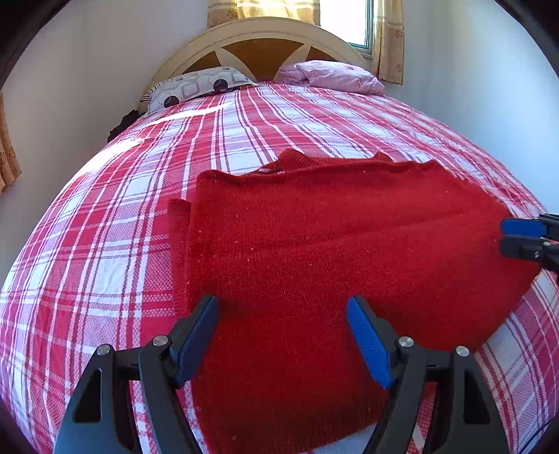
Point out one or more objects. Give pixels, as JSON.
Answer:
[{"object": "headboard", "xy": [259, 35]}]

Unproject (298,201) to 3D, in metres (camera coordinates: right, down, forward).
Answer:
(0.016, -0.036, 0.193)

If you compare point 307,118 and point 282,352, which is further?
point 307,118

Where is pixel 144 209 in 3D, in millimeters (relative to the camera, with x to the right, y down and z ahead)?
(-166, -38, 222)

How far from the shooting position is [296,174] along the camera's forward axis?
0.220 m

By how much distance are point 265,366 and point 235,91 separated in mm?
1170

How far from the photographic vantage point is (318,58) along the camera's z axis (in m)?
1.115

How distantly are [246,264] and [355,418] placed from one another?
0.376 ft

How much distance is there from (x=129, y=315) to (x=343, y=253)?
17.5 centimetres

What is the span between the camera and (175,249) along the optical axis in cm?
15.2

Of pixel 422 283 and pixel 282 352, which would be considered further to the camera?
pixel 422 283

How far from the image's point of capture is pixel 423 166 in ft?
0.860

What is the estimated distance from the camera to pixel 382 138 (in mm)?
392

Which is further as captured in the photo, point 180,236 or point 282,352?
point 180,236

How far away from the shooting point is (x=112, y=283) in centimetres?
15.2

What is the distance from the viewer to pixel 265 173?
24.2cm

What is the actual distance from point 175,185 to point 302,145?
19.8 cm

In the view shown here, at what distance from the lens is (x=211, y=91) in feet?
2.834
